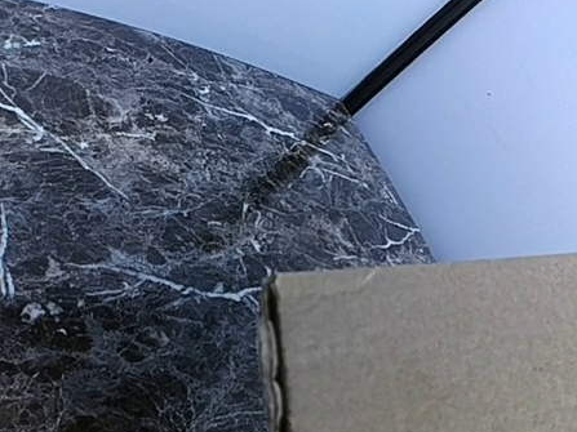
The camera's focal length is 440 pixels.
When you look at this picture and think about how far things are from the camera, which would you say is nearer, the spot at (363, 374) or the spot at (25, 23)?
The spot at (363, 374) is nearer the lens.
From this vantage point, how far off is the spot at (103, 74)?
41.6 cm.
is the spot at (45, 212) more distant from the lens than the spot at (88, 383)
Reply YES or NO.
YES
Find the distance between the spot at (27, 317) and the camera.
Looks like 23.4 cm.
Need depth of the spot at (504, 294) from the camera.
It's roughly 7.6 cm from the lens.
